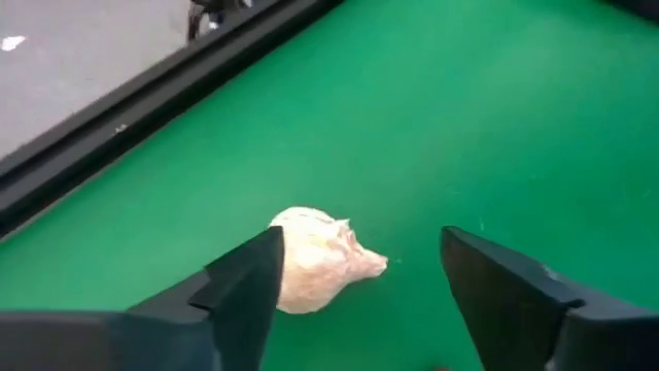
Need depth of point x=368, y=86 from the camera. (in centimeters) 20.0
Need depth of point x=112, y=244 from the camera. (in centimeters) 15.2
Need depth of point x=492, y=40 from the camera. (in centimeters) 22.9
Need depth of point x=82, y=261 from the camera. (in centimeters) 14.8
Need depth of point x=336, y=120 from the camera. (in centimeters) 19.0
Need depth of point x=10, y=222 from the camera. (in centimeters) 14.4
